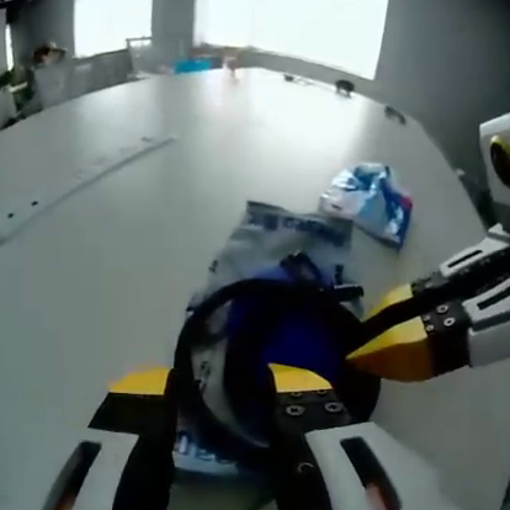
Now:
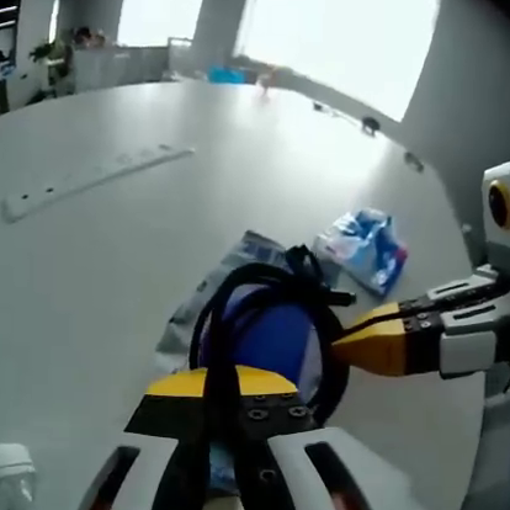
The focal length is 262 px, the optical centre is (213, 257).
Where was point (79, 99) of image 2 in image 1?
[49, 113]
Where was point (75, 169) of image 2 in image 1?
[57, 178]
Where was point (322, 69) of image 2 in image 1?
[285, 42]
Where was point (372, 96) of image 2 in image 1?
[340, 60]
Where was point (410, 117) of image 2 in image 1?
[383, 73]
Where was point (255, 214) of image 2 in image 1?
[252, 186]
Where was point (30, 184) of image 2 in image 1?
[14, 202]
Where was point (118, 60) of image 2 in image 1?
[81, 72]
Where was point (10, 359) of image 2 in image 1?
[21, 387]
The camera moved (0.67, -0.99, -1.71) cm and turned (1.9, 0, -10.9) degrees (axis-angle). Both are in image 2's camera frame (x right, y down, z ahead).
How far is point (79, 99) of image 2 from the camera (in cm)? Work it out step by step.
Match in image 1: (49, 113)
Lens distortion: too large to triangulate
Estimated depth ≈ 59.0 cm
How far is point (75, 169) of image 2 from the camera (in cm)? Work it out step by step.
Match in image 1: (57, 178)
Lens distortion: too large to triangulate
Estimated depth ≈ 31.0 cm
